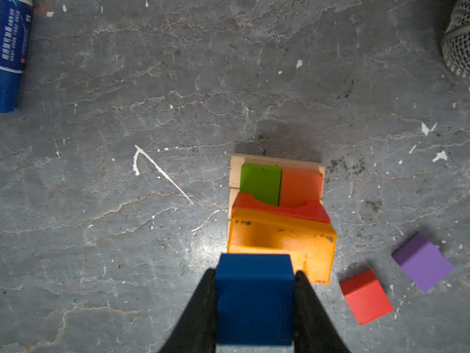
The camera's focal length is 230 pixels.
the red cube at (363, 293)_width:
2.9 centimetres.
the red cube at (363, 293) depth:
18.3 centimetres.
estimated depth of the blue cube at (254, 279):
8.3 centimetres.
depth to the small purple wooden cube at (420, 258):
17.7 centimetres.
